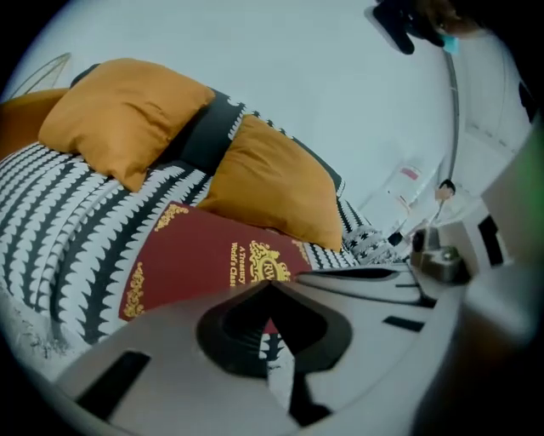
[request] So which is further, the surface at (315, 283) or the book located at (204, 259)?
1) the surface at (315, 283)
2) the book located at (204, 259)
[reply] 2
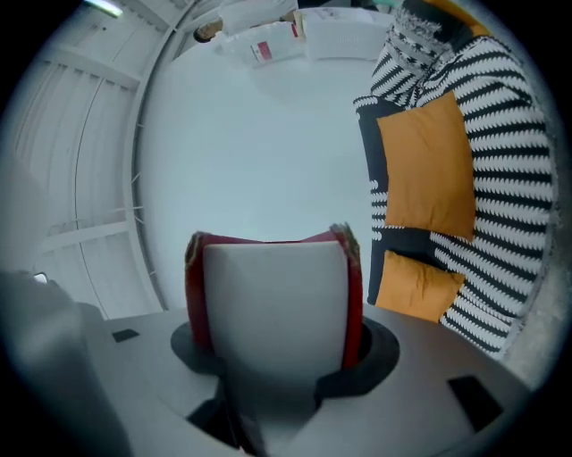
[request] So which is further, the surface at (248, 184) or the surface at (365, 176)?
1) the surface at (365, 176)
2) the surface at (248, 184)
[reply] 2
